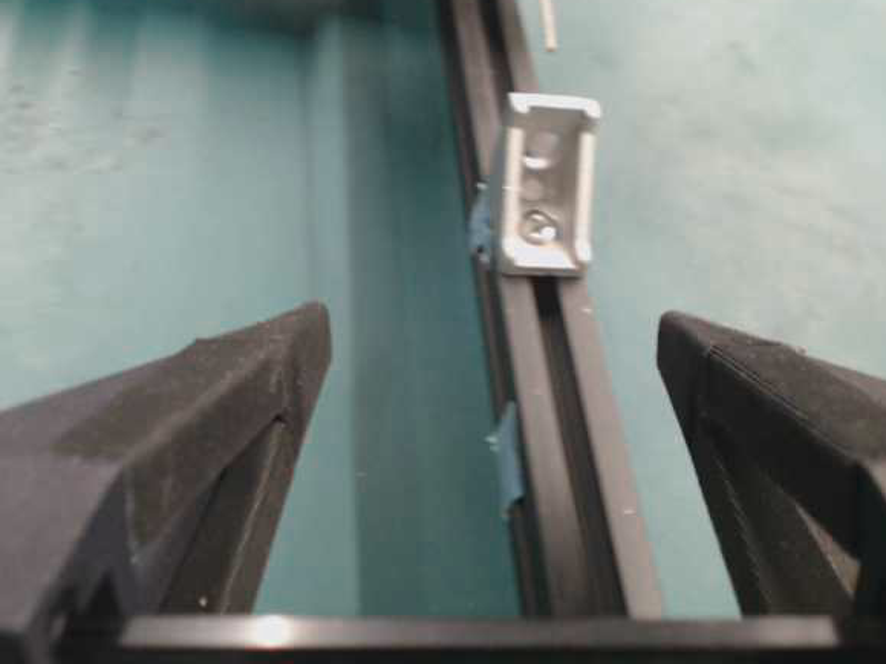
Width across the block at [542, 184], please. (in metres) Roughly is fine. Just the number.
0.02
What's the biggest dimension of the block at [542, 184], in metres? Roughly is fine. Just the number.
0.04
